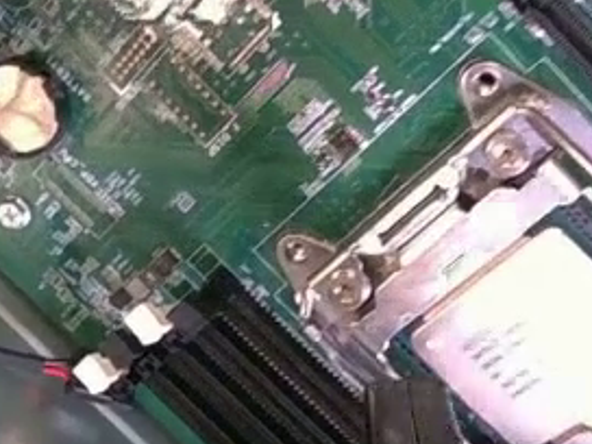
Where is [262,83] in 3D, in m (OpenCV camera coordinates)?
(-0.007, -0.029, 0.182)

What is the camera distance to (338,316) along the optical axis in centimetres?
19.3

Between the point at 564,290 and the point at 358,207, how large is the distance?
0.153 ft

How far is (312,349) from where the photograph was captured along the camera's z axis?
0.669 feet

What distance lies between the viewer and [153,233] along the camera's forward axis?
204 mm

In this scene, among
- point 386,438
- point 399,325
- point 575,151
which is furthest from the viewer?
point 399,325

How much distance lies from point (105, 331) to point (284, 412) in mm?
49

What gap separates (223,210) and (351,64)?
0.046m

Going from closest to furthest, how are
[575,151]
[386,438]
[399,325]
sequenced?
[386,438], [575,151], [399,325]

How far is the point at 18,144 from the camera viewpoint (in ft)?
0.649

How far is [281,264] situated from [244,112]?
0.119ft

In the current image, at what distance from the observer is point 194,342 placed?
0.207 metres

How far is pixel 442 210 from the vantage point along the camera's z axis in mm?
175

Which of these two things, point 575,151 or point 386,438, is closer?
point 386,438

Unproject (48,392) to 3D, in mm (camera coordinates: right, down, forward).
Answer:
(-59, 41, 210)

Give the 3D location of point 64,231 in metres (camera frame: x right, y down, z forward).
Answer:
(-0.056, 0.002, 0.210)

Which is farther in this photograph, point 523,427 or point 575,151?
point 523,427

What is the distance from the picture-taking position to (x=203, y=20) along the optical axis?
0.180 meters

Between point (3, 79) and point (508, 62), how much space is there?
0.110 m

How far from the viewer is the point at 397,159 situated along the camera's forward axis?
0.180m

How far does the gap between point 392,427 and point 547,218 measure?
2.39 inches

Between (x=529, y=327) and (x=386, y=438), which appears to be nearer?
(x=386, y=438)

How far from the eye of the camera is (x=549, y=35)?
159 mm
